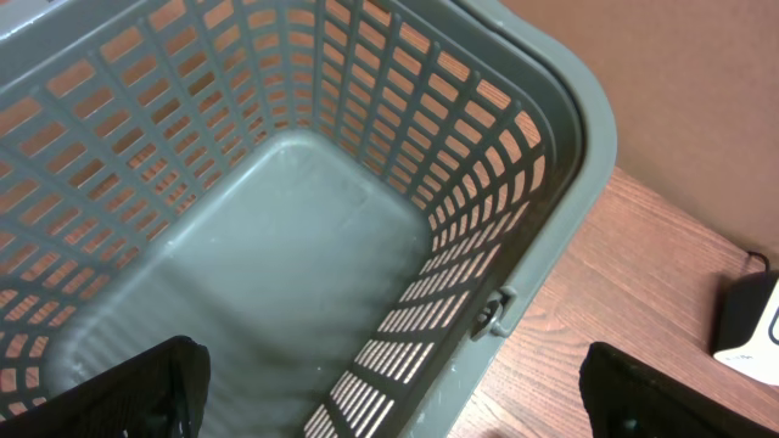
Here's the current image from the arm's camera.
fingertip approach offset of the grey basket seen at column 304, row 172: 36.9 cm
L/R of the grey basket w.r.t. gripper: Left
